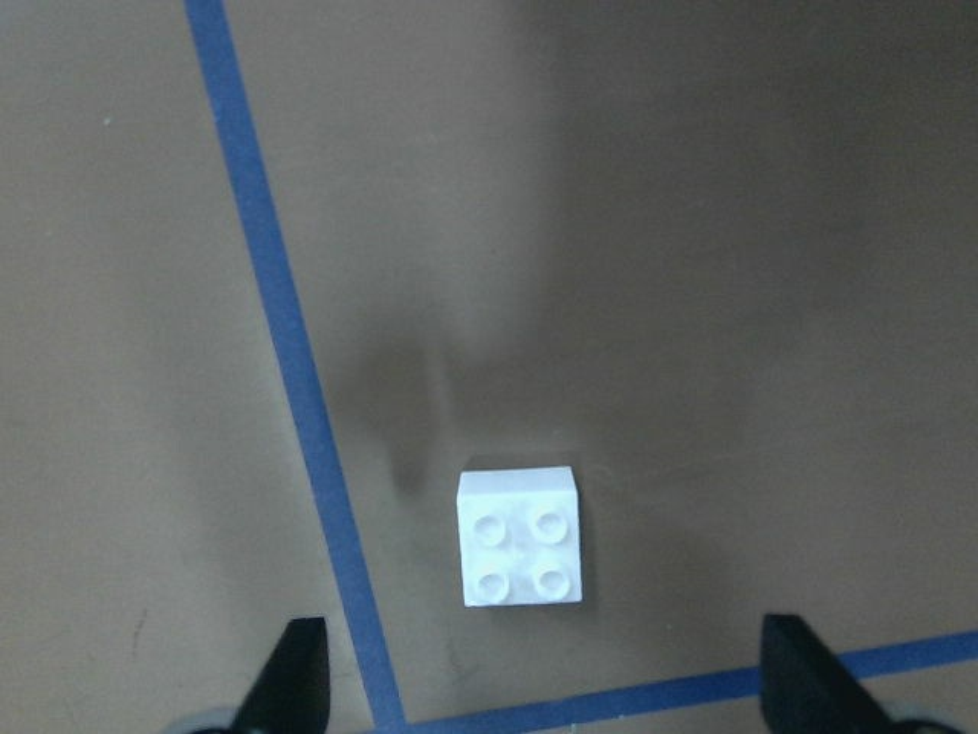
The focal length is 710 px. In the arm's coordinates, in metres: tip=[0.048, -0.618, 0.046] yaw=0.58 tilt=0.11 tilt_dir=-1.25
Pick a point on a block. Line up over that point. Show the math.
Block: pixel (520, 535)
Going straight down, the gripper lands at: (542, 564)
Gap right in the image ~ -0.006 m
Gap up in the image ~ 0.007 m
Image right, in the arm's axes = (cos(yaw), sin(yaw)) = (cos(0.58), sin(0.58)) = (0.836, 0.548)
Image up, in the arm's axes = (-sin(yaw), cos(yaw)) = (-0.548, 0.836)
Move = gap right * image right + gap up * image up = -0.006 * (0.836, 0.548) + 0.007 * (-0.548, 0.836) = (-0.009, 0.003) m
New position = tip + move = (0.048, -0.618) + (-0.009, 0.003) = (0.039, -0.615) m
Length of the move = sqrt((-0.009)**2 + 0.003**2) = 0.009 m
Lined up before the move (within 0.02 m)? 0.009 < 0.02, so yes
